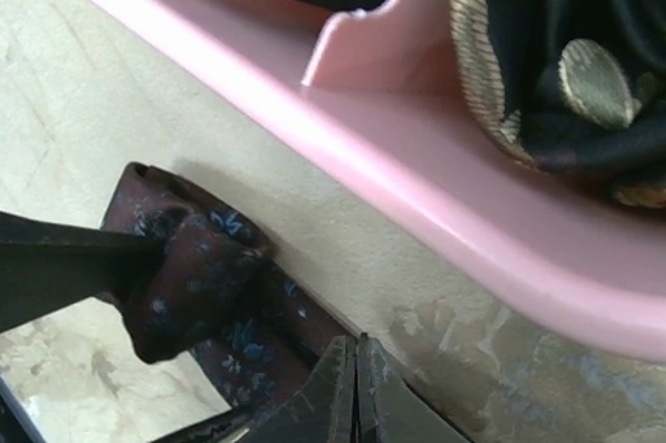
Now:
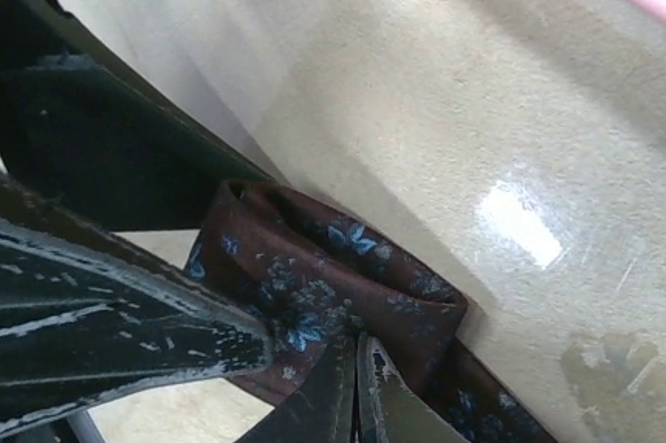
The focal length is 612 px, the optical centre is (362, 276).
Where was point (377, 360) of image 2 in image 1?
on the gripper
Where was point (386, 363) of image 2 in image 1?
on the gripper
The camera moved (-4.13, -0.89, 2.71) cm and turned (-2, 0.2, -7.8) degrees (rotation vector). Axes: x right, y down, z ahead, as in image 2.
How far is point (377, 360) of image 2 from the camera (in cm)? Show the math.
Match in image 1: it moves with the camera, so can't triangulate
Estimated depth ≈ 12.7 cm
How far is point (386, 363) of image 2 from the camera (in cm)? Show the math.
Match in image 1: it moves with the camera, so can't triangulate
Estimated depth ≈ 12.4 cm
